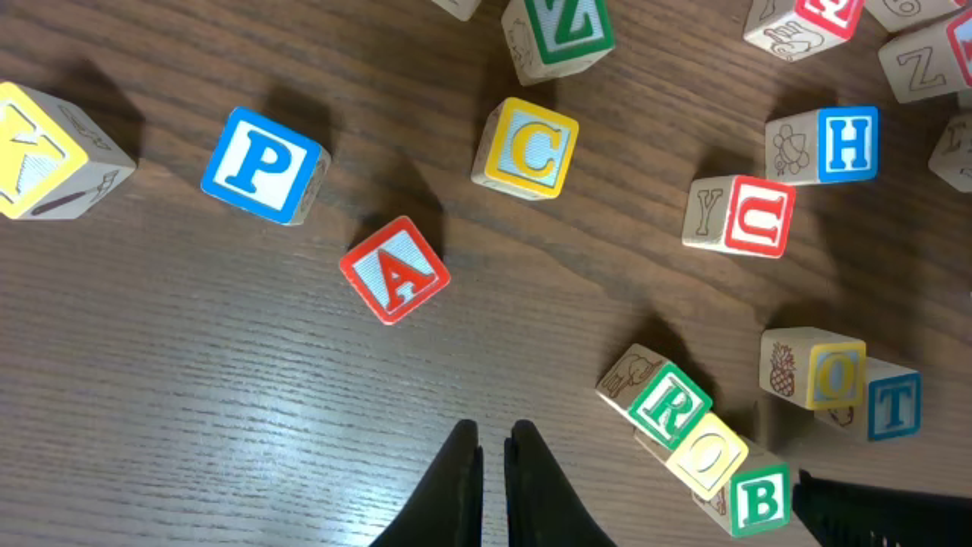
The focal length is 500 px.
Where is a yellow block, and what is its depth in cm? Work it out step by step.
Pixel: (710, 455)
Endpoints: (685, 482), (731, 431)
Size in the image = √((731 - 685)² + (482 - 431)²) = 69 px
True size ≈ 2.9 cm
Depth = focal length · true size / size in the image = 500 · 2.9 / 69 = 21.0 cm
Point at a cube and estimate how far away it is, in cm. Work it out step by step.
Pixel: (740, 205)
Endpoints: (733, 253), (745, 176)
Size in the image = √((745 - 733)² + (253 - 176)²) = 78 px
True size ≈ 3.1 cm
Depth = focal length · true size / size in the image = 500 · 3.1 / 78 = 19.9 cm
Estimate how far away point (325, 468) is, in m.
0.207
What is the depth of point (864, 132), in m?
0.206
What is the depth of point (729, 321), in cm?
23.8
